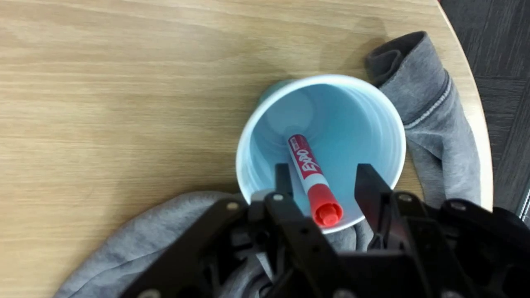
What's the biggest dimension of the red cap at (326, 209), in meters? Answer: 0.027 meters.
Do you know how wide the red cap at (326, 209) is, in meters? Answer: 0.017 meters.
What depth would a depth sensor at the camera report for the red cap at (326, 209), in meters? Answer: 0.181 meters.
